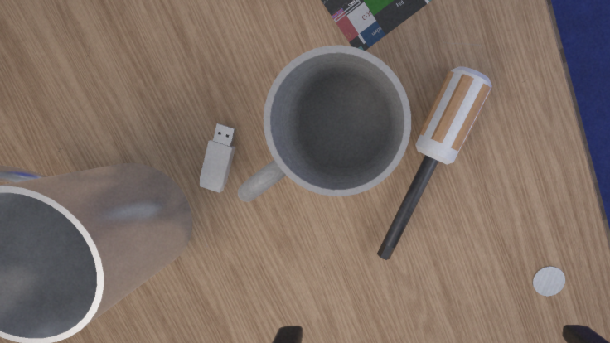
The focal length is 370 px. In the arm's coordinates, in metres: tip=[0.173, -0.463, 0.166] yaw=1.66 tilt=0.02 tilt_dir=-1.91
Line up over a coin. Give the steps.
Coin: at (549, 281)
Where the gripper would land: (395, 223)
Error right in the image ≈ 0.111 m
Error up in the image ≈ -0.047 m
Image right, in the arm's axes = (cos(yaw), sin(yaw)) = (cos(1.66), sin(1.66)) = (-0.089, 0.996)
Image up, in the arm's axes = (-sin(yaw), cos(yaw)) = (-0.996, -0.089)
Move = error right × image right + error up × image up = 0.111 × (-0.089, 0.996) + (-0.047) × (-0.996, -0.089) = (0.037, 0.115) m
New position = tip + move = (0.173, -0.463) + (0.037, 0.115) = (0.210, -0.348) m
Distance to move = √(0.037² + 0.115²) = 0.121 m
Lined up before the move (within 0.02 m)? 0.121 ≥ 0.02, so no
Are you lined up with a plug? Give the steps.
Plug: at (218, 159)
Where the gripper would land: (395, 223)
Error right in the image ≈ -0.118 m
Error up in the image ≈ 0.041 m
Image right, in the arm's axes = (cos(yaw), sin(yaw)) = (cos(1.66), sin(1.66)) = (-0.089, 0.996)
Image up, in the arm's axes = (-sin(yaw), cos(yaw)) = (-0.996, -0.089)
Move = error right × image right + error up × image up = -0.118 × (-0.089, 0.996) + 0.041 × (-0.996, -0.089) = (-0.030, -0.121) m
New position = tip + move = (0.173, -0.463) + (-0.030, -0.121) = (0.143, -0.584) m
Distance to move = √((-0.030)² + (-0.121)²) = 0.125 m
Lined up (within 0.02 m)? 0.125 ≥ 0.02, so no
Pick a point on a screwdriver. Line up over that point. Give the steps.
Screwdriver: at (441, 139)
Where the gripper would land: (395, 223)
Error right in the image ≈ 0.025 m
Error up in the image ≈ 0.054 m
Image right, in the arm's axes = (cos(yaw), sin(yaw)) = (cos(1.66), sin(1.66)) = (-0.089, 0.996)
Image up, in the arm's axes = (-sin(yaw), cos(yaw)) = (-0.996, -0.089)
Move = error right × image right + error up × image up = 0.025 × (-0.089, 0.996) + 0.054 × (-0.996, -0.089) = (-0.056, 0.020) m
New position = tip + move = (0.173, -0.463) + (-0.056, 0.020) = (0.117, -0.443) m
Distance to move = √((-0.056)² + 0.020²) = 0.059 m
Lined up before the move (within 0.02 m)? 0.059 ≥ 0.02, so no
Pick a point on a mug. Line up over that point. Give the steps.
Mug: at (333, 123)
Where the gripper would land: (395, 223)
Error right in the image ≈ -0.040 m
Error up in the image ≈ 0.064 m
Image right, in the arm's axes = (cos(yaw), sin(yaw)) = (cos(1.66), sin(1.66)) = (-0.089, 0.996)
Image up, in the arm's axes = (-sin(yaw), cos(yaw)) = (-0.996, -0.089)
Move = error right × image right + error up × image up = -0.040 × (-0.089, 0.996) + 0.064 × (-0.996, -0.089) = (-0.060, -0.046) m
New position = tip + move = (0.173, -0.463) + (-0.060, -0.046) = (0.113, -0.509) m
Distance to move = √((-0.060)² + (-0.046)²) = 0.076 m
Lined up before the move (within 0.02 m)? 0.076 ≥ 0.02, so no
